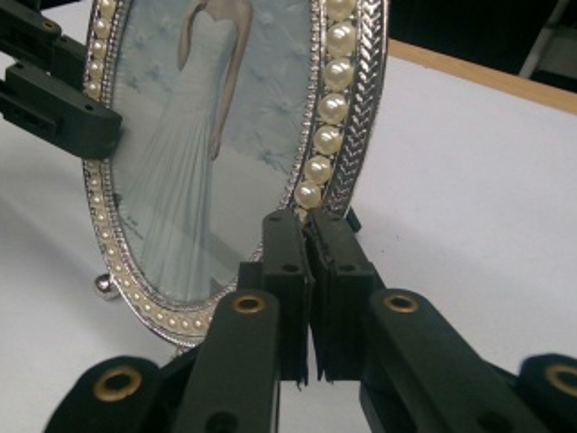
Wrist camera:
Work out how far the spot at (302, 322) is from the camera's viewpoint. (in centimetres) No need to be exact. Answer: 7 centimetres.
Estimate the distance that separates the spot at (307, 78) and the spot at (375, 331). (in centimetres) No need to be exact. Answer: 6 centimetres.
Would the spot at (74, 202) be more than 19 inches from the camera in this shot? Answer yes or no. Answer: No.
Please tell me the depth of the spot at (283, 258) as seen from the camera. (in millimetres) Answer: 75 millimetres.
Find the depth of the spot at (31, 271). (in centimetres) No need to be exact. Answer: 19 centimetres.
